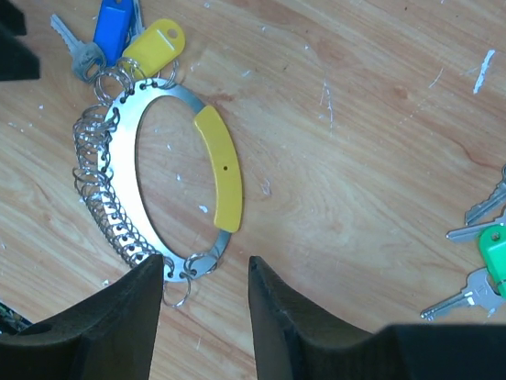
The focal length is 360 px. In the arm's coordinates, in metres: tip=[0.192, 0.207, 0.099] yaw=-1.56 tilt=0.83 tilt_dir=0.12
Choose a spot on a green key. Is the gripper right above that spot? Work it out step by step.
Green key: at (500, 257)
Where the gripper would land: (225, 242)
Offset right in the image ≈ 0.166 m
Offset up in the image ≈ -0.006 m
Image right, in the arm's axes = (cos(yaw), sin(yaw)) = (cos(-1.56), sin(-1.56)) = (0.011, -1.000)
Image up, in the arm's axes = (-sin(yaw), cos(yaw)) = (1.000, 0.011)
Move = offset right * image right + offset up * image up = 0.166 * (0.011, -1.000) + (-0.006) * (1.000, 0.011) = (-0.004, -0.166) m
Goal = tip + move = (0.192, 0.207) + (-0.004, -0.166) = (0.188, 0.041) m
Distance to move = sqrt((-0.004)^2 + (-0.166)^2) = 0.166 m
Lined up (within 0.02 m)? 0.166 >= 0.02, so no
